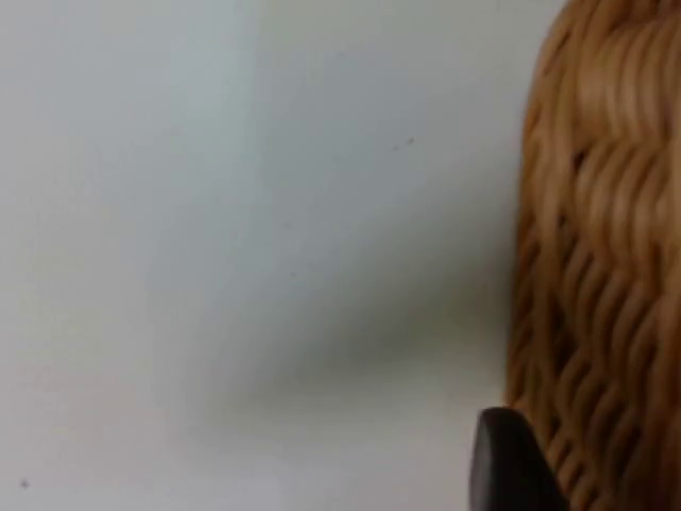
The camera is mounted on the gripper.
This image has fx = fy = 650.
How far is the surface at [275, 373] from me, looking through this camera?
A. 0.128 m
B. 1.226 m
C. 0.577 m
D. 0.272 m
A
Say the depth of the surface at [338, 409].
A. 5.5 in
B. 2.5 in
A
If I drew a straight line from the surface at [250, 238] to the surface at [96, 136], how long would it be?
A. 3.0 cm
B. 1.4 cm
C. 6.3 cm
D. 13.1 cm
A
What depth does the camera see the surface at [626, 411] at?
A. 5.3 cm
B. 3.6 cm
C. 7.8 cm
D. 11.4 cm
D
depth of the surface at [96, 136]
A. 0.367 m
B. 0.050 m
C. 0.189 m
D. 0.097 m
D
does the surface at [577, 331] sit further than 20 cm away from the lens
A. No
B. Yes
A
